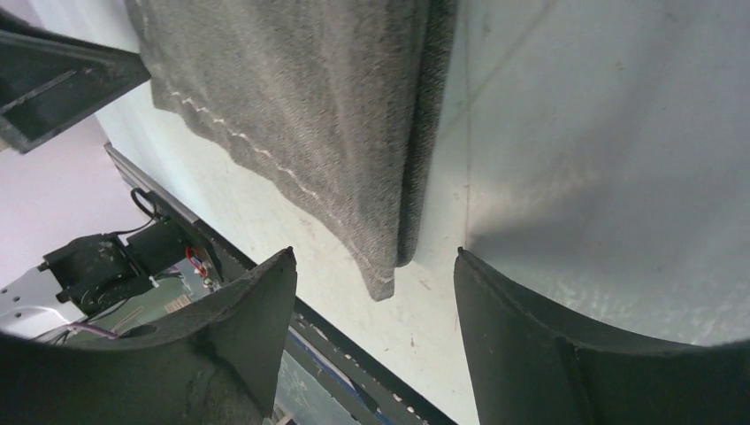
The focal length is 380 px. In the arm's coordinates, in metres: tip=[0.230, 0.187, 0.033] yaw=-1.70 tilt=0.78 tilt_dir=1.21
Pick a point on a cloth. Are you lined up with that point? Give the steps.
Cloth: pixel (303, 81)
Where the gripper would land if lowered straight down: (405, 231)
Gap right in the image ≈ -0.059 m
Gap up in the image ≈ 0.048 m
Image right, in the arm's axes = (cos(yaw), sin(yaw)) = (cos(-1.70), sin(-1.70)) = (-0.129, -0.992)
Image up, in the arm's axes = (-sin(yaw), cos(yaw)) = (0.992, -0.129)
Move = gap right × image right + gap up × image up = -0.059 × (-0.129, -0.992) + 0.048 × (0.992, -0.129) = (0.055, 0.052) m
Goal = tip + move = (0.230, 0.187) + (0.055, 0.052) = (0.285, 0.239) m
Length of the move = √(0.055² + 0.052²) = 0.076 m
Lined up (within 0.02 m)? 0.076 ≥ 0.02, so no
